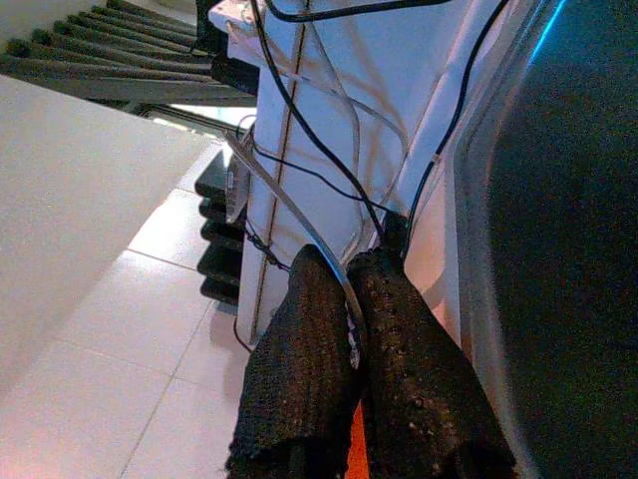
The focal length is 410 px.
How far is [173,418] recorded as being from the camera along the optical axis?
2.649 feet

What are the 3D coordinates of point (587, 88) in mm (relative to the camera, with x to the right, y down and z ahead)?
(212, -114, 309)

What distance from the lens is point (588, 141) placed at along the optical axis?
32.0 centimetres

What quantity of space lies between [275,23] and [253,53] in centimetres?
9.8

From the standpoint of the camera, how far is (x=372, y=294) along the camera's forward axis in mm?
75

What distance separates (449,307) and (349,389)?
0.924 feet

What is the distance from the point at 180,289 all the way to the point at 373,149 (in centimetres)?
68.4

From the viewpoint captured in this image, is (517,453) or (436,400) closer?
(436,400)

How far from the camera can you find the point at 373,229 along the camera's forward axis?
1.924 feet

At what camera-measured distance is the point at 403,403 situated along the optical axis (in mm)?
59

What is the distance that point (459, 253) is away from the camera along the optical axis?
33.7 cm

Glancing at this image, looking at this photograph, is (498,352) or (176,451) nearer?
(498,352)

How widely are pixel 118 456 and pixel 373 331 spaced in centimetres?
88.1

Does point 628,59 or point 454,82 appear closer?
point 628,59

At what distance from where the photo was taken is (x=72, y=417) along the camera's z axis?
77.7 cm

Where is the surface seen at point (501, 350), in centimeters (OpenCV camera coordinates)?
(10.9, 6.9, 23.3)

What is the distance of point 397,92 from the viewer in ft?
1.472

